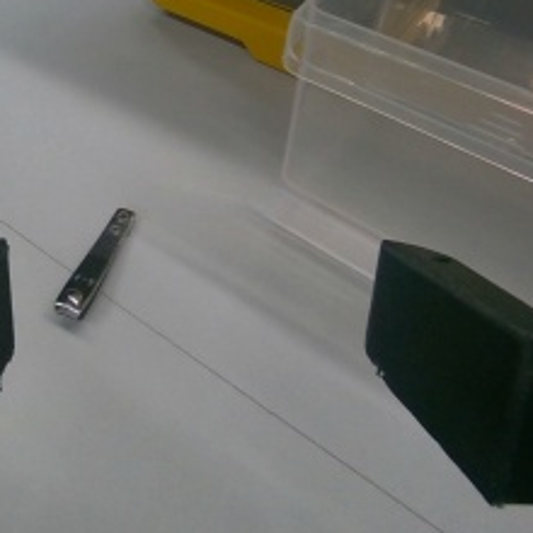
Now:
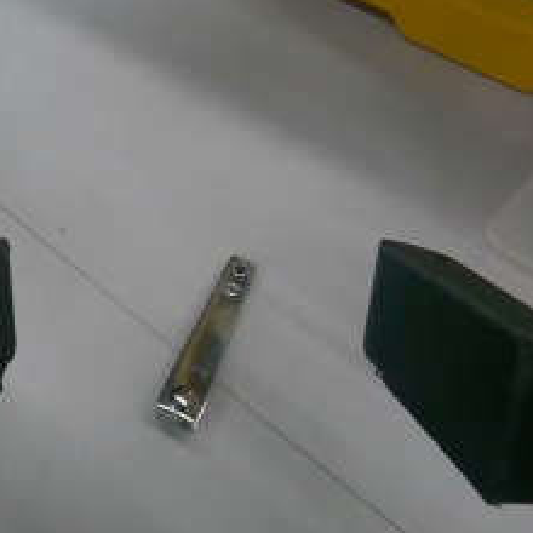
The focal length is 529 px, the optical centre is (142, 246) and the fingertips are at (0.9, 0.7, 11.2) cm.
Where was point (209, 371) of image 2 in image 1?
[95, 281]
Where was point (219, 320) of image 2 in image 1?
[105, 249]
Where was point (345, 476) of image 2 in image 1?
[191, 349]
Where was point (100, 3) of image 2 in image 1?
[30, 39]
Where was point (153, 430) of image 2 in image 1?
[52, 324]
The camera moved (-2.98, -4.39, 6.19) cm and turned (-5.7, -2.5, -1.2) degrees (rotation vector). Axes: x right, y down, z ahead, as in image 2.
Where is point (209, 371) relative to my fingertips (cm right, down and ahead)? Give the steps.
Same point in image 1: (95, 281)
Lens distortion: small
Without the rotation = (95, 281) rotated by (5.7, 2.5, 1.2) degrees = (118, 228)
Disparity in y = 228 - 371 = -143 px
Pixels from centre = 228 - 246 = -18 px
Depth = (focal length * move down - pixels from centre * move ahead) / disparity = (529 * (-4.39) - (-18) * 6.19) / (-143) = (-2322.31 - (-111.42)) / (-143) = -2210.89 / (-143) = 15.5 cm
Right of the camera = (x - centre x) * depth / focal length = (209 - 142) * 15.5 / 529 = 2.0 cm
Down from the camera = (y - centre y) * depth / focal length = (371 - 246) * 15.5 / 529 = 3.7 cm
Offset = (right, down, depth) - fingertips = (2.0, 3.7, 15.5) - (0.9, 0.7, 11.2) = (1.1, 3.0, 4.3) cm
Would closing now pinch that exact spot? no
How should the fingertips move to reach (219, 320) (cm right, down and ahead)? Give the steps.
Same point in image 1: (105, 249)
Lens distortion: small
Without the rotation = (105, 249) rotated by (5.7, 2.5, 1.2) degrees = (129, 196)
Disparity in y = 196 - 320 = -124 px
Pixels from centre = 196 - 246 = -50 px
Depth = (focal length * move down - pixels from centre * move ahead) / disparity = (529 * (-4.39) - (-50) * 6.19) / (-124) = (-2322.31 - (-309.5)) / (-124) = -2012.81 / (-124) = 16.2 cm
Right of the camera = (x - centre x) * depth / focal length = (219 - 142) * 16.2 / 529 = 2.4 cm
Down from the camera = (y - centre y) * depth / focal length = (320 - 246) * 16.2 / 529 = 2.3 cm
Offset = (right, down, depth) - fingertips = (2.4, 2.3, 16.2) - (0.9, 0.7, 11.2) = (1.5, 1.6, 5.0) cm
Would closing now pinch that exact spot? no
